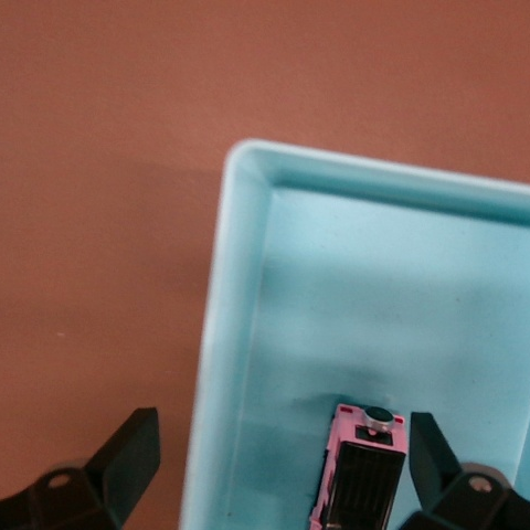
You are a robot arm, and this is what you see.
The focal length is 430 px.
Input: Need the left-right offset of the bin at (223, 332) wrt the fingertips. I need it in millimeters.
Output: Left: 40 millimeters
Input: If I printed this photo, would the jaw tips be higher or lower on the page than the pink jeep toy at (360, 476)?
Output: Higher
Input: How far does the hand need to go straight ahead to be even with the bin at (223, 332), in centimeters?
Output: 7.5 centimeters
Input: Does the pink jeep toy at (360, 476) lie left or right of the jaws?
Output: Right
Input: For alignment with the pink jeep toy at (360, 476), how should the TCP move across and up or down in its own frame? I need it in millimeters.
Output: Right: 40 millimeters, down: 86 millimeters
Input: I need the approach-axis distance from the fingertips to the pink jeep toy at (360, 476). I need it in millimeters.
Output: 97 millimeters
